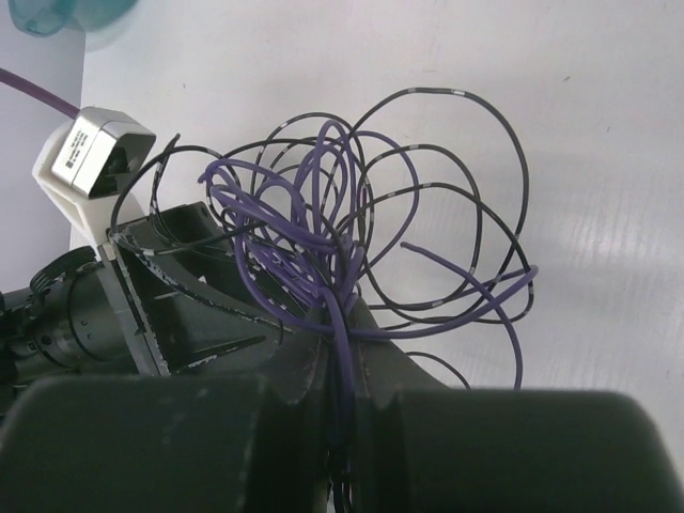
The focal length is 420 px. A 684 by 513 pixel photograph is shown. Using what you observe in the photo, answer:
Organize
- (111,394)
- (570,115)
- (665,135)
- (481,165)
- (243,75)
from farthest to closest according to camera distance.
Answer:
(243,75) → (481,165) → (570,115) → (665,135) → (111,394)

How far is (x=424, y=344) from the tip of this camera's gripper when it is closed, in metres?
0.144

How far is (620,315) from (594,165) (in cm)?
7.9

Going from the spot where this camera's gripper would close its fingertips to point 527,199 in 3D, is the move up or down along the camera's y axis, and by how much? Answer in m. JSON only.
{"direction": "up", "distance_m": 0.053}

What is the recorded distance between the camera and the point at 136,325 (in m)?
0.224

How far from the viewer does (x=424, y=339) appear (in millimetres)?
277

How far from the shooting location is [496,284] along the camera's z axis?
248 mm

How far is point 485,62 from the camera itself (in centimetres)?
25.3

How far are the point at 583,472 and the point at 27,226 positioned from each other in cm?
80.7

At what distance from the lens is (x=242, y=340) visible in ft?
0.734

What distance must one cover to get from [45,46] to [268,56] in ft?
1.552

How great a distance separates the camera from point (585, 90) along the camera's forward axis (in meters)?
0.220

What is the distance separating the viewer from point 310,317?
0.118 m

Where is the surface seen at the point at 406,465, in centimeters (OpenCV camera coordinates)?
(0.5, 1.7, 3.5)

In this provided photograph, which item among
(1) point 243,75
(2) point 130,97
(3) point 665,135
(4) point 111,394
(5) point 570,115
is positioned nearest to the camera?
(4) point 111,394

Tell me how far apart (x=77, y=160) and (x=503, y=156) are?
0.229 m

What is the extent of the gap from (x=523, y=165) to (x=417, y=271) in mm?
92

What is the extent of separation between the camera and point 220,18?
41.7 centimetres

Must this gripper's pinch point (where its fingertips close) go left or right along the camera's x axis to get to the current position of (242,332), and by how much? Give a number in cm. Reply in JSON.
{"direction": "left", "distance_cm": 5.3}

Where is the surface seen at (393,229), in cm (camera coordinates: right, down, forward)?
(3.5, -2.3, 29.1)

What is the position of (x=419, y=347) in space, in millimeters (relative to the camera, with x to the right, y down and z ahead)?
(51, 57, 279)

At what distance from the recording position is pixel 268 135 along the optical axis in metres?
0.370

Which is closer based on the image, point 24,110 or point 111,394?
point 111,394

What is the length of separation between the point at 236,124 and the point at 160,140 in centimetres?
14.3

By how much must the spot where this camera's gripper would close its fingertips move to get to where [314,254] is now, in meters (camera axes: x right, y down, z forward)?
(-0.008, -0.020, -0.006)

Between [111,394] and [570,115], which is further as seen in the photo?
[570,115]

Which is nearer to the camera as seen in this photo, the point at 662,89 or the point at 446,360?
the point at 662,89
